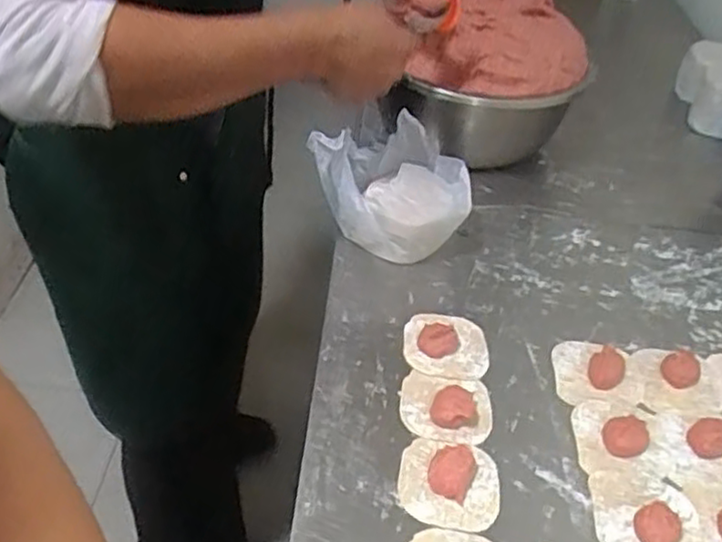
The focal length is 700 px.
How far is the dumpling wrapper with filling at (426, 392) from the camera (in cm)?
59.9
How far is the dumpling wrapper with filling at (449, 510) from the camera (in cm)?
54.6
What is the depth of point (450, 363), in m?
0.64
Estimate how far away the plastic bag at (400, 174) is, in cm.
75.4
